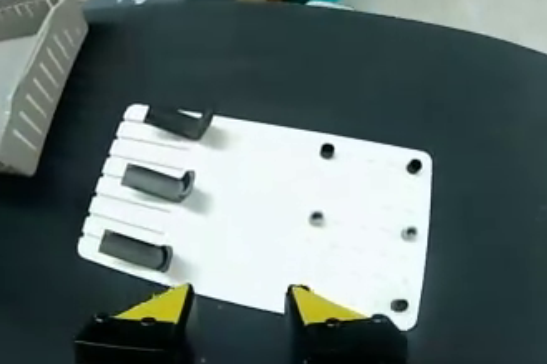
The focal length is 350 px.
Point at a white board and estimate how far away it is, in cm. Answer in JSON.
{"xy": [243, 238], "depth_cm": 28.1}
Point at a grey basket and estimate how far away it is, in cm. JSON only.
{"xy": [7, 47], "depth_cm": 43.5}
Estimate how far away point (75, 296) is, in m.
0.279
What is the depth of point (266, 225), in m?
0.283
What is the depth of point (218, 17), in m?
0.396
